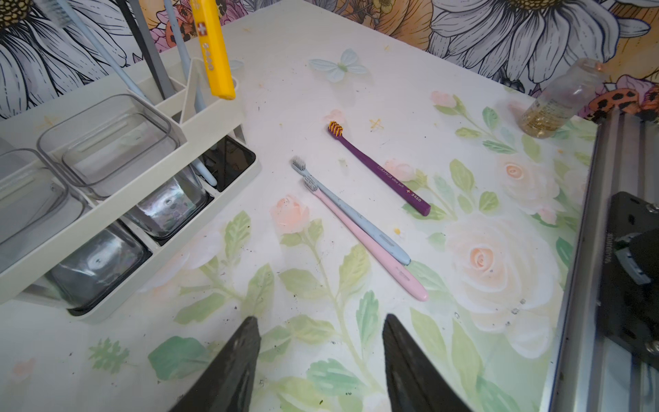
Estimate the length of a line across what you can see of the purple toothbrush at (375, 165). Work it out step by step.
True size: about 17.7 cm
Edges: (330, 126), (429, 213)
Size in pixels = sqrt((429 - 330)^2 + (213 - 126)^2) = 132 px
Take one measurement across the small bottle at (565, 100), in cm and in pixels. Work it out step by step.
True size: about 5.4 cm
Edges: (550, 83), (577, 113)
Size in pixels = sqrt((577 - 550)^2 + (113 - 83)^2) = 40 px
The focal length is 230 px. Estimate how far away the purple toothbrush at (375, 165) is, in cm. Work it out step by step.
Depth = focal length * true size / size in pixels = 230 * 17.7 / 132 = 30.8 cm
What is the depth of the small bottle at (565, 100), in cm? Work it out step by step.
Depth = focal length * true size / size in pixels = 230 * 5.4 / 40 = 31.1 cm
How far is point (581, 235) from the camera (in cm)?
28.0
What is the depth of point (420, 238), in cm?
27.1
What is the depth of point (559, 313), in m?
0.235
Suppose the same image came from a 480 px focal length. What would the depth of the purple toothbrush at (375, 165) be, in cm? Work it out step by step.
Depth = focal length * true size / size in pixels = 480 * 17.7 / 132 = 64.4 cm
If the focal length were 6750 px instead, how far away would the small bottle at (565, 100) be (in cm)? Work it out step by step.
Depth = focal length * true size / size in pixels = 6750 * 5.4 / 40 = 911.2 cm
